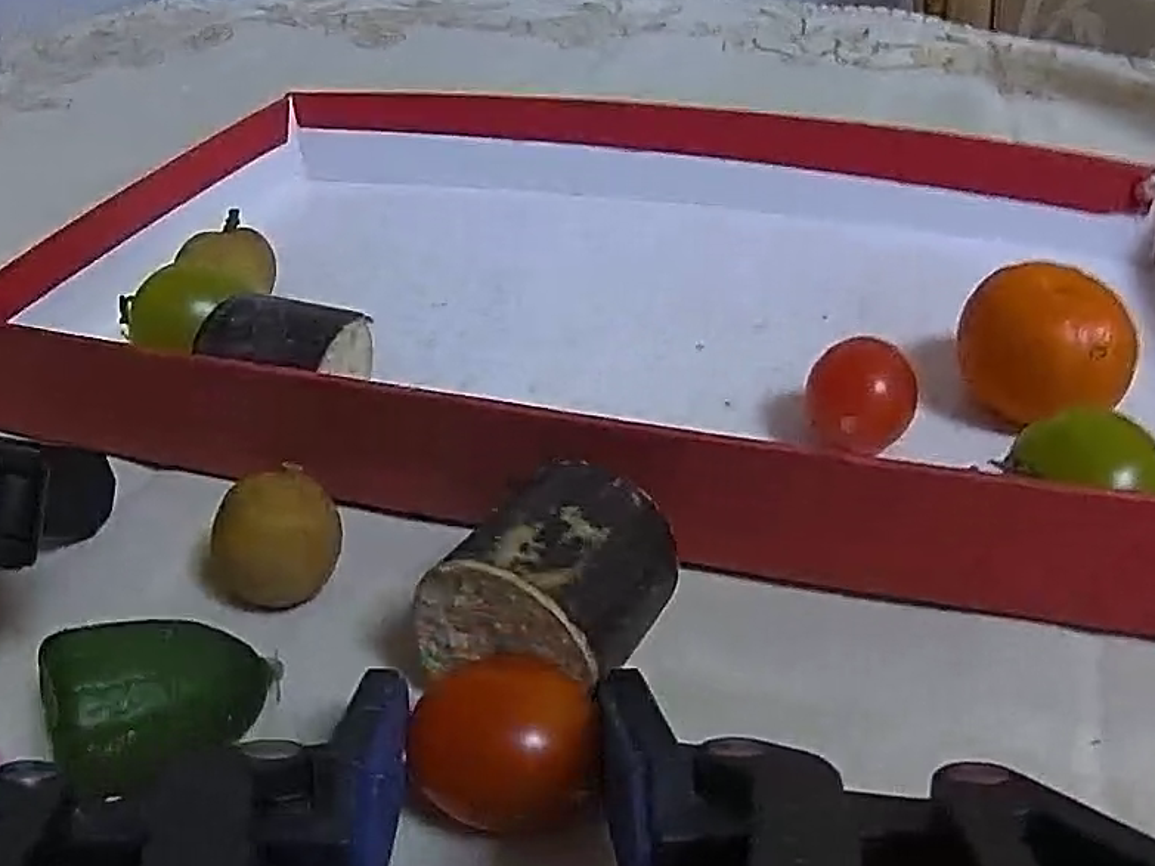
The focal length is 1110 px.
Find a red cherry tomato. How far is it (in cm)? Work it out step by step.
Location: (507, 739)
Edge pixels: (502, 656), (502, 835)
Size in pixels = 835 - 656 = 179 px
Real size ~ 2.4 cm
Distance from the camera = focal length * real size / size in pixels = 1110 * 2.4 / 179 = 14.9 cm
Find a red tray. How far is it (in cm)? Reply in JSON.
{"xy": [957, 522], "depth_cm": 18.4}
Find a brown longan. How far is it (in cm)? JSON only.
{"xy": [273, 540], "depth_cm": 19.9}
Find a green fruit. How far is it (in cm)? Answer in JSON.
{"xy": [152, 687], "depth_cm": 16.1}
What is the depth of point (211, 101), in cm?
53.6
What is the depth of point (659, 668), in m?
0.191
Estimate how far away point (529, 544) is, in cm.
17.3
